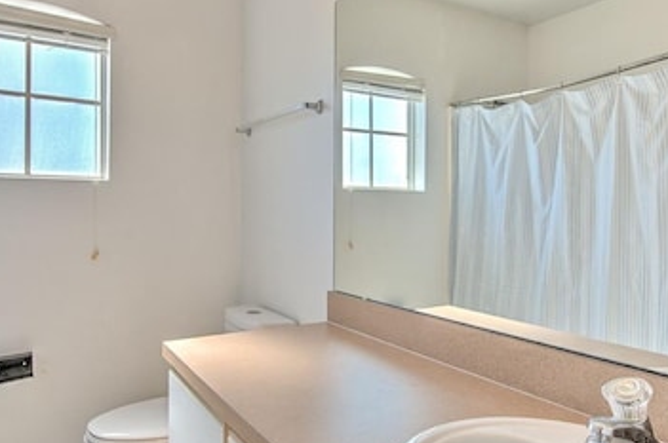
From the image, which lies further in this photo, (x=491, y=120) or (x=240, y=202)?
(x=240, y=202)

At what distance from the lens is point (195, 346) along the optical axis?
1.33m

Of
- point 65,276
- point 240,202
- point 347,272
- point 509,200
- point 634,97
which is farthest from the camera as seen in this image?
point 240,202

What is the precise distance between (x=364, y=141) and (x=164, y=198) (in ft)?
3.35

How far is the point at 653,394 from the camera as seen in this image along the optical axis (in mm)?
812

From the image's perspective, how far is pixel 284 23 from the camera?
6.63 feet

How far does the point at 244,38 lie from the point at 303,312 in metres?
1.32

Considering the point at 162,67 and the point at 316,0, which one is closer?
the point at 316,0

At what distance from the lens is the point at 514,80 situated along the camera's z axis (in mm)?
1166

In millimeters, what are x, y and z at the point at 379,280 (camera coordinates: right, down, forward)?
(133, 178, 1497)

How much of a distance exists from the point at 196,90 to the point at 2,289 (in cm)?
114

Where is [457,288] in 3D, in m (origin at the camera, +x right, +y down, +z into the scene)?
(0.31, 0.17, 1.27)

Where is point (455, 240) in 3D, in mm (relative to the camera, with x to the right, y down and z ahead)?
(314, 51, 1316)

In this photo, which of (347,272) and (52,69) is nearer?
(347,272)

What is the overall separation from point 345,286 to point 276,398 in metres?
0.70

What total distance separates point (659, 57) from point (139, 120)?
186 centimetres

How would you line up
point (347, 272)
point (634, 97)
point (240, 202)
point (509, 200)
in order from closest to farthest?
point (634, 97) → point (509, 200) → point (347, 272) → point (240, 202)

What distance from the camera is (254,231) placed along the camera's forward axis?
2245 mm

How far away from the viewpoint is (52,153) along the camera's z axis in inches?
77.8

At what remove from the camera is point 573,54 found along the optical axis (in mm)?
1059

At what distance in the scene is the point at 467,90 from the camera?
50.6 inches

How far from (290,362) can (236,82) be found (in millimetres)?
1555

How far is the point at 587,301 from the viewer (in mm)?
1007
